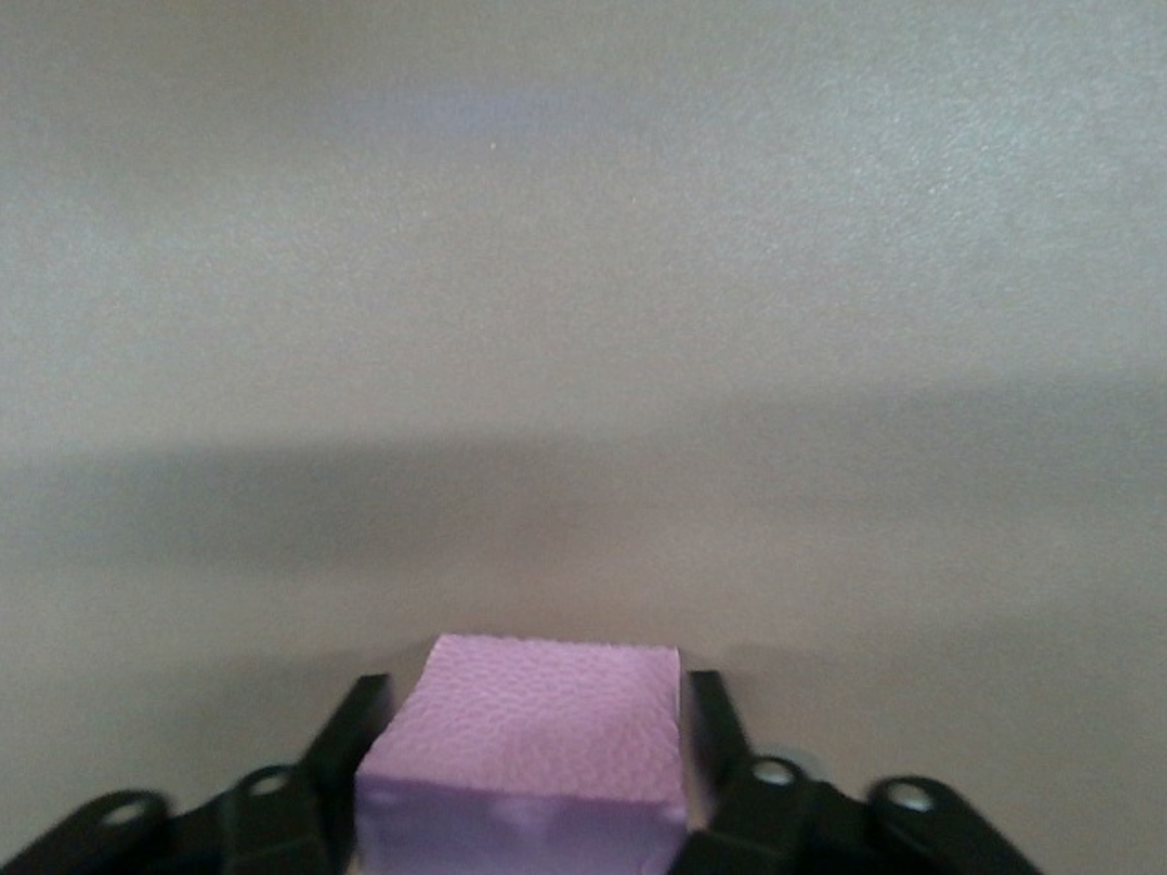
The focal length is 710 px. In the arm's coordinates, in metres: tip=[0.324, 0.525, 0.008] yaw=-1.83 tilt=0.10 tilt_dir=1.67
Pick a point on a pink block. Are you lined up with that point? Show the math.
Pink block: pixel (547, 737)
Spot straight below the gripper: (541, 697)
Error right in the image ≈ 0.006 m
Error up in the image ≈ 0.009 m (measured in the arm's xy plane; from this camera angle, the point appears below the landing spot)
Image right, in the arm's axes = (cos(yaw), sin(yaw)) = (cos(-1.83), sin(-1.83)) = (-0.256, -0.967)
Image up, in the arm's axes = (-sin(yaw), cos(yaw)) = (0.967, -0.256)
Move = error right × image right + error up × image up = 0.006 × (-0.256, -0.967) + 0.009 × (0.967, -0.256) = (0.007, -0.008) m
Target = tip + move = (0.324, 0.525) + (0.007, -0.008) = (0.331, 0.517) m
Distance to move = √(0.007² + (-0.008)²) = 0.011 m
Lined up (within 0.02 m)? 0.011 < 0.02, so yes
